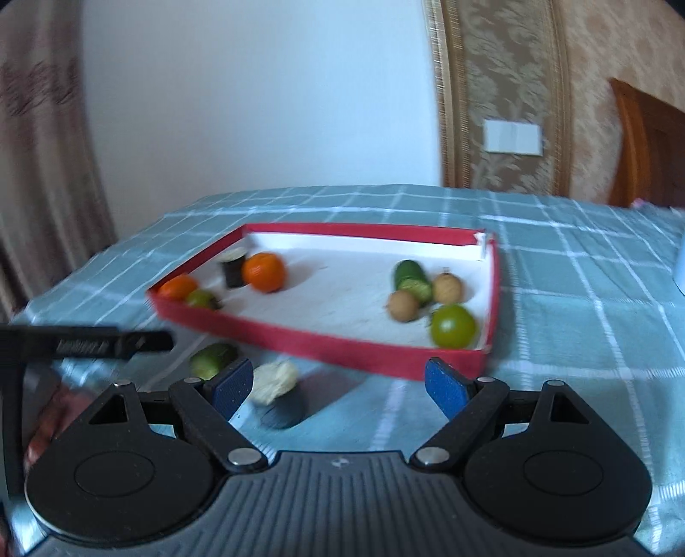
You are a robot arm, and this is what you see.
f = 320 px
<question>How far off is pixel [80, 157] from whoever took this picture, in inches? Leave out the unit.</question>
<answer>33.0</answer>
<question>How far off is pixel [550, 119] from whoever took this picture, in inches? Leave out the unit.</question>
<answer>26.1</answer>
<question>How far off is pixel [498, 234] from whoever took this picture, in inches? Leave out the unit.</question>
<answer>15.2</answer>
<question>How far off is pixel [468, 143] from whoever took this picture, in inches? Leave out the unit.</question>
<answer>28.9</answer>
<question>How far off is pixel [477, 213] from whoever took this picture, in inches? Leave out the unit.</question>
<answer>18.2</answer>
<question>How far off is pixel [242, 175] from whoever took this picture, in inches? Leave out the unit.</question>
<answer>36.8</answer>
